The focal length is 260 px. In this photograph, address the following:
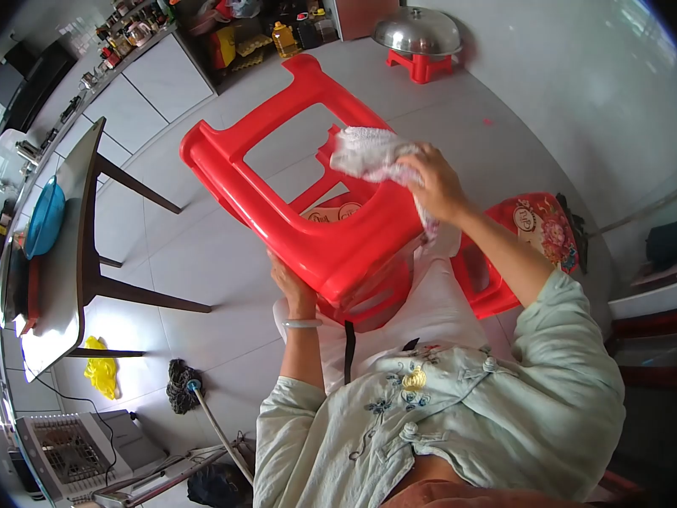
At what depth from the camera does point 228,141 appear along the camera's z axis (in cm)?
41.8

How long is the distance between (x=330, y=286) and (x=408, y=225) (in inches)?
5.93

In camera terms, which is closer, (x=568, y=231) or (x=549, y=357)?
(x=549, y=357)

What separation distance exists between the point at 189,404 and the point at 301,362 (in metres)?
1.14

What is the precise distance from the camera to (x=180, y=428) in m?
1.07

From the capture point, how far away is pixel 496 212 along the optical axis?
640 millimetres

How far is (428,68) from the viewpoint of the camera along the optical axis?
1.34m

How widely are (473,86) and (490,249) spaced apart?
170.5 centimetres

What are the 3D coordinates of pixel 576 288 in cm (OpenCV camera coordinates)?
(33.5, 4.5, 25.0)

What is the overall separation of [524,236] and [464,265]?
292 millimetres

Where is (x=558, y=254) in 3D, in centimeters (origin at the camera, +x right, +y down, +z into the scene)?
(63.5, -0.1, 55.9)

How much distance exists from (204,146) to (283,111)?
0.550ft

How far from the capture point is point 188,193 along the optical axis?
1.43 m

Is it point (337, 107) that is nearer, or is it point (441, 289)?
point (337, 107)

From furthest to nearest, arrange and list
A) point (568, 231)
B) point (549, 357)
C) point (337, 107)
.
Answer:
point (568, 231) → point (337, 107) → point (549, 357)

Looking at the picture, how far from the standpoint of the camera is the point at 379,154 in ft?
1.19

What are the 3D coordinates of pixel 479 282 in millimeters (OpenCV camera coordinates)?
(512, 102, 851)

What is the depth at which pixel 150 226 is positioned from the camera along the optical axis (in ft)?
4.66

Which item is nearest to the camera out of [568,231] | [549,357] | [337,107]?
[549,357]

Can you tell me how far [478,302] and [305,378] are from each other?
0.71 m

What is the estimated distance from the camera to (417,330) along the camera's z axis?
23.26 inches

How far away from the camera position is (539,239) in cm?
58.2
